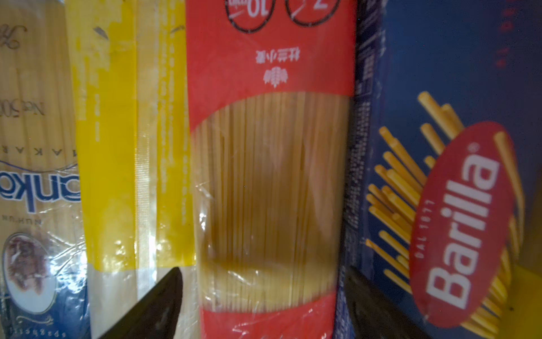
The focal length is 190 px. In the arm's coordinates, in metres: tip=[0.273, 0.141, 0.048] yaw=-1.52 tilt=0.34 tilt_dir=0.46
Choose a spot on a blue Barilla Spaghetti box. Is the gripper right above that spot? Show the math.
Blue Barilla Spaghetti box: at (439, 132)
Going straight down, the gripper lands at: (258, 271)
Gap right in the image: about 0.072 m
Gap up in the image: about 0.066 m
Image right, in the arm's axes = (cos(yaw), sin(yaw)) = (cos(-1.52), sin(-1.52)) = (0.051, -0.999)
Image up, in the arm's axes = (-sin(yaw), cos(yaw)) = (0.999, 0.051)
Move = gap right * image right + gap up * image up = 0.072 * (0.051, -0.999) + 0.066 * (0.999, 0.051) = (0.070, -0.069) m
Goal = tip + move = (0.273, 0.141) + (0.070, -0.069) = (0.343, 0.072) m
Distance to move = sqrt(0.070^2 + (-0.069)^2) = 0.098 m
Lined up (within 0.02 m)? 0.098 >= 0.02, so no
